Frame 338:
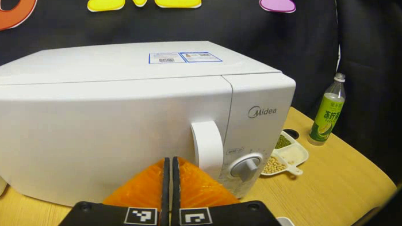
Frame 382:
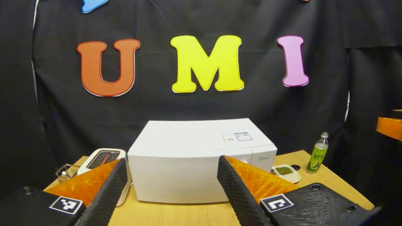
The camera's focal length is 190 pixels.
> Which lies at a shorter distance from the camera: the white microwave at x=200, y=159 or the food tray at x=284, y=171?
the white microwave
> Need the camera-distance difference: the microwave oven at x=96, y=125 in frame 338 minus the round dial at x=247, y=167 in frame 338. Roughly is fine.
approx. -7 cm
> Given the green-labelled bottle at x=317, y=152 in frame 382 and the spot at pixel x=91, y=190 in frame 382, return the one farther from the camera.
the green-labelled bottle at x=317, y=152 in frame 382
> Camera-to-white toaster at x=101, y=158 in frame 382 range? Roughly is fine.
approx. 54 cm
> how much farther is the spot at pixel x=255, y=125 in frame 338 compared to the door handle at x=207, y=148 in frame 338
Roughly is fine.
approx. 3 cm
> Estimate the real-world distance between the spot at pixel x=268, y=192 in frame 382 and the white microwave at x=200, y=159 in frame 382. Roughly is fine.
approx. 37 cm
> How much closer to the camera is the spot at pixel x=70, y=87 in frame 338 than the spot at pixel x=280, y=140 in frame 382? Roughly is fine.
85 cm
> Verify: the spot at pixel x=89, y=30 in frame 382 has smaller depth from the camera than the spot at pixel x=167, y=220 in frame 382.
no
